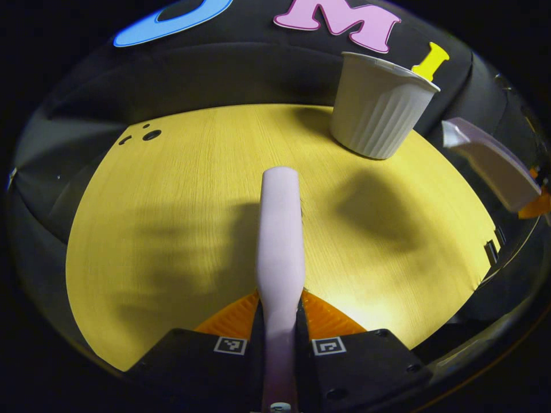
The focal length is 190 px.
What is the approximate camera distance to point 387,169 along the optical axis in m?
0.353

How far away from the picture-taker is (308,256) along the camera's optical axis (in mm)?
227

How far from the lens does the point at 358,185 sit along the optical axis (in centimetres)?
31.1

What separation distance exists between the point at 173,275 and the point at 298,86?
0.573m

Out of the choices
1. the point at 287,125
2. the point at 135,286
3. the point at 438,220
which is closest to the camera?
the point at 135,286

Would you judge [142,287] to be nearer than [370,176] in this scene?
Yes

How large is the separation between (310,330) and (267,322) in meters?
0.029

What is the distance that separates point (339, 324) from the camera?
0.086 metres

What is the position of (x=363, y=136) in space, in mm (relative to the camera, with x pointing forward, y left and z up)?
(328, -181, 169)

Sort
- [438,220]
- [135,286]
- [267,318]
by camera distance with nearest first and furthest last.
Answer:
[267,318] → [135,286] → [438,220]

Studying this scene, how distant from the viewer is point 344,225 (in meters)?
0.258

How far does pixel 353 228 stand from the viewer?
25.5cm

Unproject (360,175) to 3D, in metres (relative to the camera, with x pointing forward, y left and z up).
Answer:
(0.329, -0.165, 0.071)

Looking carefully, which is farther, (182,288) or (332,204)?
(332,204)

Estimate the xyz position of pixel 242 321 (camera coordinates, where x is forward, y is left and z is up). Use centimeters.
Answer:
(9.4, 2.2, -8.2)

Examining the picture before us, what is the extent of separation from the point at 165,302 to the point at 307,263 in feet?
0.639

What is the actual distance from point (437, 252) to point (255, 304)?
1.083ft

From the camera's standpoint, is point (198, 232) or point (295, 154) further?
point (295, 154)

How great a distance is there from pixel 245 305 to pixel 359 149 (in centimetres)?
39.1

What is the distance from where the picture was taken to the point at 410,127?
0.276 metres

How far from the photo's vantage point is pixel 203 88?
1.172 feet

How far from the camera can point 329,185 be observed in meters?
0.307

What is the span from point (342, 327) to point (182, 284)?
191 millimetres
